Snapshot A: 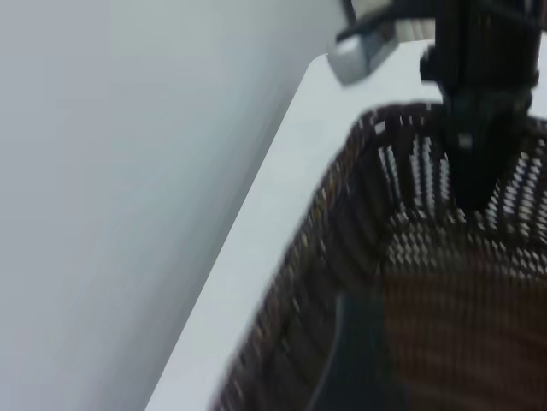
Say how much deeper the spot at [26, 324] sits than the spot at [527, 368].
Approximately 0.091 m
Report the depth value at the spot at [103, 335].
Approximately 0.707 m
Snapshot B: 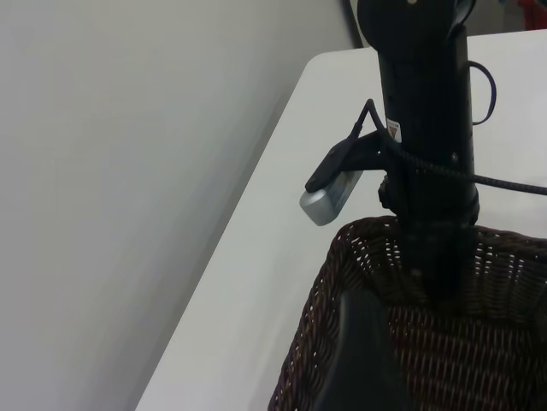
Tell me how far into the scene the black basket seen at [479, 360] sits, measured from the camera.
Approximately 0.518 m
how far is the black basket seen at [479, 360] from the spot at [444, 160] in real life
Approximately 0.230 m
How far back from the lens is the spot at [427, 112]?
Approximately 0.374 m
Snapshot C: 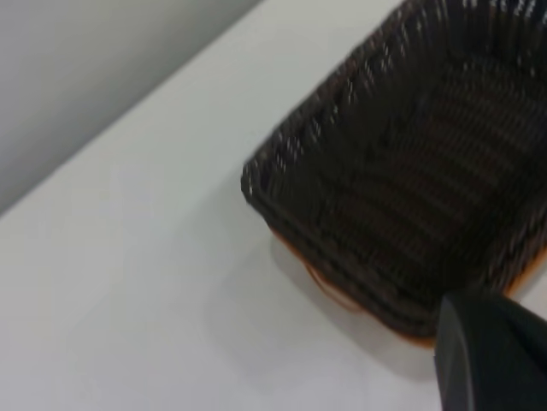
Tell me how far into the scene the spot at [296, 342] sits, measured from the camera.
Approximately 0.505 m
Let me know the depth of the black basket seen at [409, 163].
Approximately 0.534 m
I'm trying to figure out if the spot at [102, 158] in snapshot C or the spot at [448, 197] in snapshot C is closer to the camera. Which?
The spot at [448, 197] in snapshot C
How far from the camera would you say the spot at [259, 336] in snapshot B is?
Approximately 0.678 m
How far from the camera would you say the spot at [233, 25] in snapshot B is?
Approximately 0.841 m
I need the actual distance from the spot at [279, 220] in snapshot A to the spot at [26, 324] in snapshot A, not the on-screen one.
Approximately 0.355 m
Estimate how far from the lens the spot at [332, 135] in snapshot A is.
Approximately 0.822 m
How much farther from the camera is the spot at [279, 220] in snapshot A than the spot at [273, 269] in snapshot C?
0.236 m
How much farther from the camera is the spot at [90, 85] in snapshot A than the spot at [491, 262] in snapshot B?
0.134 m
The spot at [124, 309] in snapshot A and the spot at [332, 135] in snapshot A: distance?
Approximately 0.403 m
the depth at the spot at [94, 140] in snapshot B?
Approximately 0.653 m
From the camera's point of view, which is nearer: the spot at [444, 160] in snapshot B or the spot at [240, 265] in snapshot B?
The spot at [444, 160] in snapshot B
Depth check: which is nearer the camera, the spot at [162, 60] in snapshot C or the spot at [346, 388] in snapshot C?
The spot at [346, 388] in snapshot C
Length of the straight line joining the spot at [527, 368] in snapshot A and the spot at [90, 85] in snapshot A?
Approximately 0.572 m
